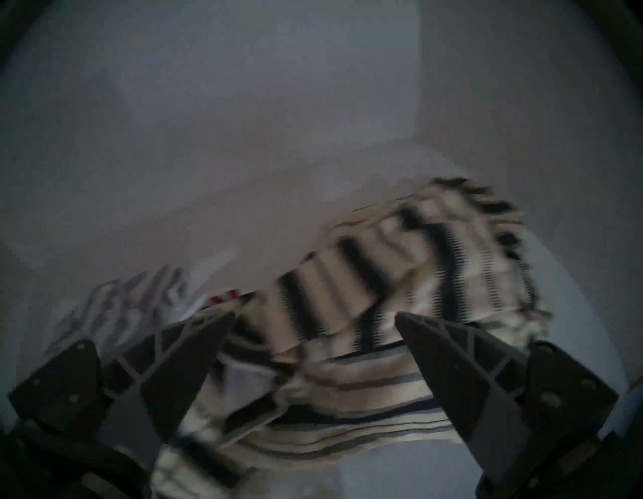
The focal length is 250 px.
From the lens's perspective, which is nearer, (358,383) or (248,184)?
(358,383)

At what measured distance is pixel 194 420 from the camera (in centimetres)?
15.1

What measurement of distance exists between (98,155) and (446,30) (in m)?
0.575

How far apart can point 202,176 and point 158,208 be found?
0.117 m

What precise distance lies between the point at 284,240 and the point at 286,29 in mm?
301

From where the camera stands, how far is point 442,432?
0.502 feet

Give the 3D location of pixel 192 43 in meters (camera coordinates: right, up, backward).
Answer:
(-0.174, 0.281, -0.285)

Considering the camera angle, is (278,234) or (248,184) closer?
(278,234)

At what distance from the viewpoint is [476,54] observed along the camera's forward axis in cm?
25.5

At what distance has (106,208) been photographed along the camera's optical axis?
1.371ft

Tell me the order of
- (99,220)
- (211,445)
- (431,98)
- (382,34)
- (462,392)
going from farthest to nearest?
(99,220) → (431,98) → (382,34) → (211,445) → (462,392)

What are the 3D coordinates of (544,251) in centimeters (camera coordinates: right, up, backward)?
(26.5, -0.7, -24.6)

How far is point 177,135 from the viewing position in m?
0.369

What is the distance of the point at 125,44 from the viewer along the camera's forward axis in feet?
0.835

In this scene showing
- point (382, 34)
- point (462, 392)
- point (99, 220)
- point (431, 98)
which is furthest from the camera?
point (99, 220)

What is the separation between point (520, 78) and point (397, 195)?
209 mm

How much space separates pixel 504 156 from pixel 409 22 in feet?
0.850

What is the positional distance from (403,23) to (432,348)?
1.517 feet

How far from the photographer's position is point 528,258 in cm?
24.5

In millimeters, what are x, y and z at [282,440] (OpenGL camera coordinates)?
(-25, -136, -155)

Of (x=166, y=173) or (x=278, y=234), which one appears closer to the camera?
(x=278, y=234)

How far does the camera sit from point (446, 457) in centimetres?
15.1

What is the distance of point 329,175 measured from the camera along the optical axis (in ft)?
1.405
